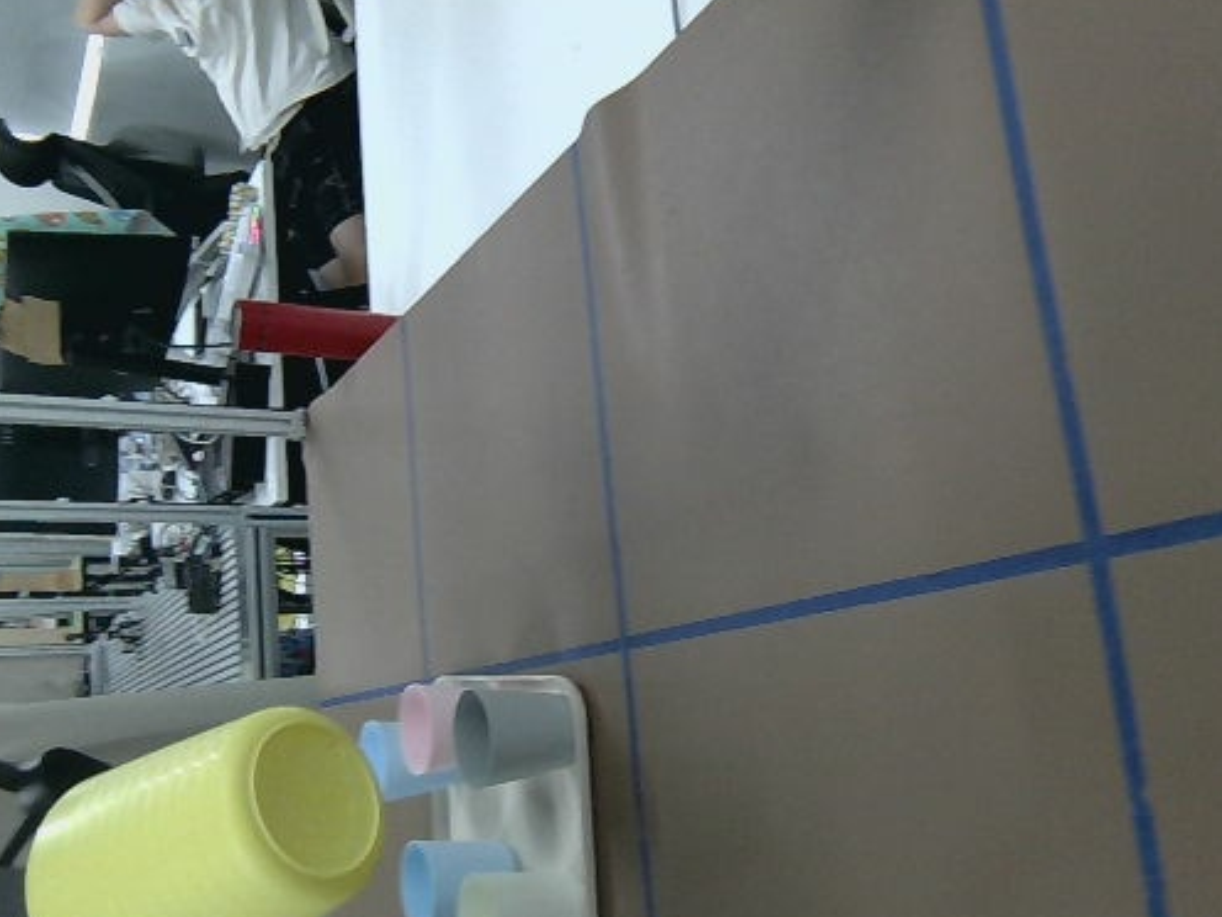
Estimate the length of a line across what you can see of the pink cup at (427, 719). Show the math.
Physical size ≈ 7.5 cm
Edges: (422, 773), (431, 683)
Apparent size = √((431 - 422)² + (773 - 683)²) = 90 px
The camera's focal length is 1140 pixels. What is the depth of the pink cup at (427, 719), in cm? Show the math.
Depth = focal length · physical size / apparent size = 1140 · 7.5 / 90 = 95.0 cm
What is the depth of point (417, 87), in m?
1.496
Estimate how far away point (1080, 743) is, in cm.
49.3
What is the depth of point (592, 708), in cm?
87.0
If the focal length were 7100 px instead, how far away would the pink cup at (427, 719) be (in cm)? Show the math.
Depth = focal length · physical size / apparent size = 7100 · 7.5 / 90 = 591.7 cm
